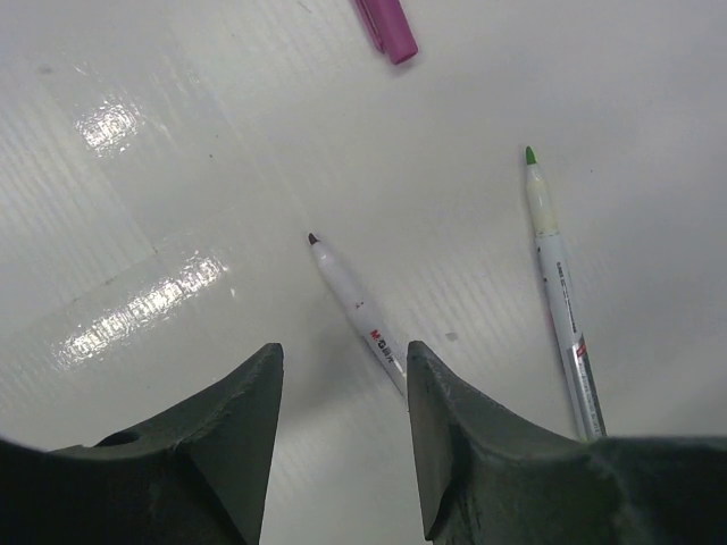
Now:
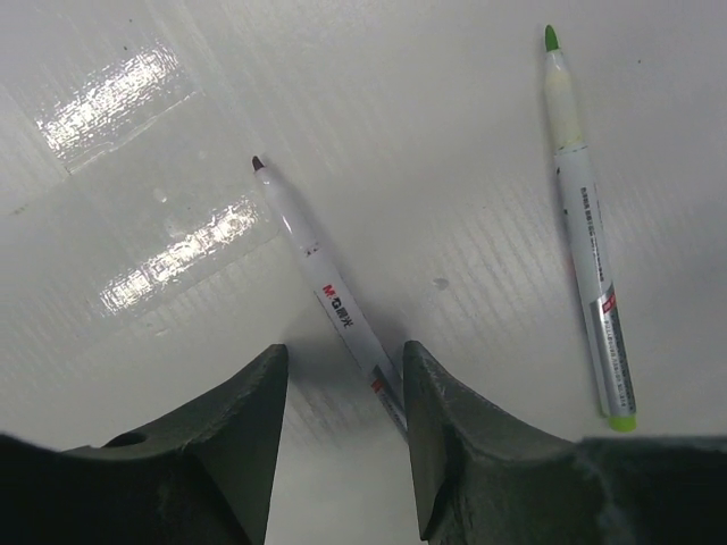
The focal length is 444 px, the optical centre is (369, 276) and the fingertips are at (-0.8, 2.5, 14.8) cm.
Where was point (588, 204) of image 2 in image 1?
[563, 275]
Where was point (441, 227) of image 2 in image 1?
[452, 292]
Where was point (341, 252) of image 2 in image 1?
[382, 306]
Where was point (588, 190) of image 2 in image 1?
[562, 264]
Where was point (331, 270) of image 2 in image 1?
[376, 319]
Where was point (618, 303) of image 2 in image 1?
[588, 351]
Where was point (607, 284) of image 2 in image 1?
[578, 335]
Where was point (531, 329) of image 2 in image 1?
[521, 373]
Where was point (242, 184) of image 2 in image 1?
[298, 257]
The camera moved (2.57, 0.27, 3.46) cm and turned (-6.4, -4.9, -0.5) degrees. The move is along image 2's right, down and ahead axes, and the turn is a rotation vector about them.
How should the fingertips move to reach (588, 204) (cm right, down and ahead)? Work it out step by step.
Match in image 1: (563, 275)
Lens distortion: small
Without the rotation = (563, 275) rotated by (6.4, 4.9, 0.5) degrees = (612, 226)
Shift in x = 612 - 588 = 24 px
Pixels from centre = 612 - 369 = 243 px
Depth = (focal length * move right - pixels from centre * move ahead) / shift = (444 * 2.57 - 243 * 3.46) / 24 = (1141.08 - 840.78) / 24 = 300.3 / 24 = 12.5 cm
Right of the camera = (x - centre x) * depth / focal length = (588 - 369) * 12.5 / 444 = 6.2 cm
Down from the camera = (y - centre y) * depth / focal length = (204 - 276) * 12.5 / 444 = -2.0 cm
From the fingertips = (right, down, depth) - fingertips = (6.2, -2.0, 12.5) - (-0.8, 2.5, 14.8) = (7.0, -4.5, -2.3) cm
Between the fingers? no
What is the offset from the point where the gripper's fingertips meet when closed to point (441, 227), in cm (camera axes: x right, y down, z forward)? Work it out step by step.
Match in image 1: (452, 292)
Lens distortion: small
Without the rotation = (452, 292) rotated by (6.4, 4.9, 0.5) degrees = (492, 243)
Shift in x = 492 - 441 = 51 px
Pixels from centre = 492 - 369 = 123 px
Depth = (focal length * move right - pixels from centre * move ahead) / shift = (444 * 2.57 - 123 * 3.46) / 51 = (1141.08 - 425.58) / 51 = 715.5 / 51 = 14.0 cm
Right of the camera = (x - centre x) * depth / focal length = (441 - 369) * 14.0 / 444 = 2.3 cm
Down from the camera = (y - centre y) * depth / focal length = (227 - 276) * 14.0 / 444 = -1.5 cm
From the fingertips = (right, down, depth) - fingertips = (2.3, -1.5, 14.0) - (-0.8, 2.5, 14.8) = (3.1, -4.0, -0.8) cm
Between the fingers? no
